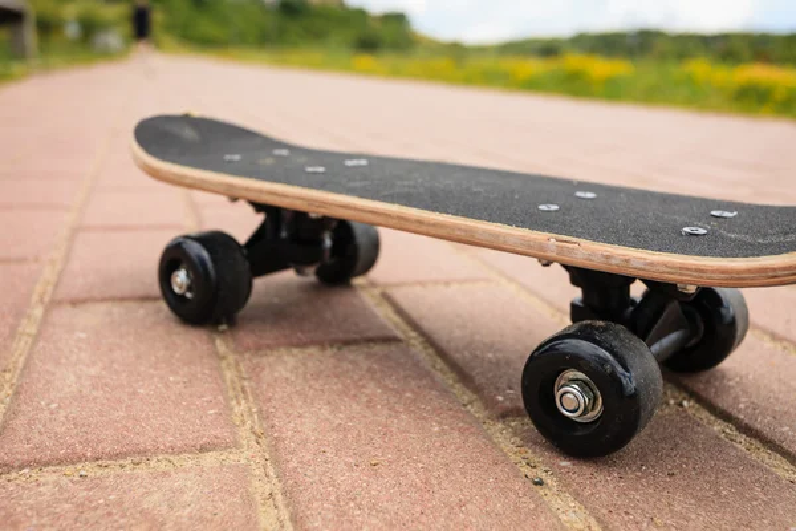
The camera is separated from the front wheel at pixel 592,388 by 50cm.
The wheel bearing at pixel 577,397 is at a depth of 50cm.
